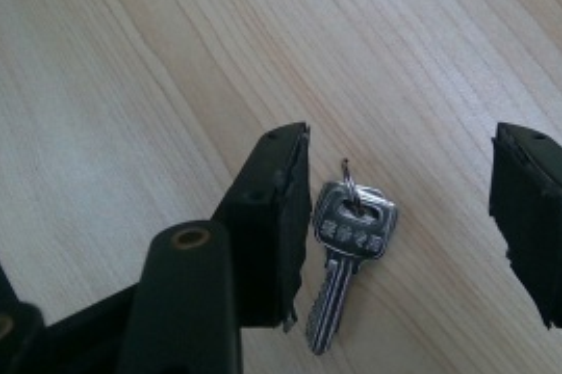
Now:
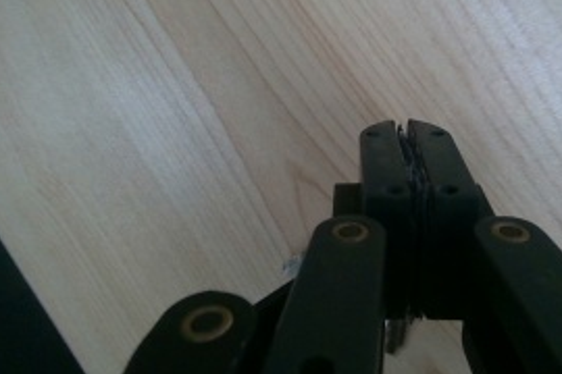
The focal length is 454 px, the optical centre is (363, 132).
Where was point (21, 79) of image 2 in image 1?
[50, 137]
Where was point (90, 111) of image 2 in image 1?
[110, 163]
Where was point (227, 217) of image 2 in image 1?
hidden
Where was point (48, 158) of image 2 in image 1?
[67, 206]
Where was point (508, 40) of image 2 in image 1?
[463, 97]
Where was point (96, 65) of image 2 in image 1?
[119, 123]
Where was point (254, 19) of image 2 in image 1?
[259, 84]
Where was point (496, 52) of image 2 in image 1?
[454, 107]
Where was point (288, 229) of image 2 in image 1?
hidden
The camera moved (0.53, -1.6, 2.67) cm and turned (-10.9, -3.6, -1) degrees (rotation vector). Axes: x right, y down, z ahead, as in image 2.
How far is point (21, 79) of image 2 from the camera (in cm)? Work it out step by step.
In image 1: (50, 137)
Lens distortion: small
Without the rotation = (50, 137) rotated by (10.9, 3.6, 1) degrees = (86, 46)
Disparity in x = 86 - 21 = 65 px
Pixels from centre = 86 - 363 = -277 px
Depth = (focal length * move right - pixels from centre * move ahead) / disparity = (454 * 0.53 - (-277) * 2.67) / 65 = (240.62 - (-739.59)) / 65 = 980.21 / 65 = 15.1 cm
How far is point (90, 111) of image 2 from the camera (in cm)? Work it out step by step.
In image 1: (110, 163)
Lens distortion: small
Without the rotation = (110, 163) rotated by (10.9, 3.6, 1) degrees = (145, 73)
Disparity in x = 145 - 90 = 55 px
Pixels from centre = 145 - 363 = -218 px
Depth = (focal length * move right - pixels from centre * move ahead) / disparity = (454 * 0.53 - (-218) * 2.67) / 55 = (240.62 - (-582.06)) / 55 = 822.68 / 55 = 15.0 cm
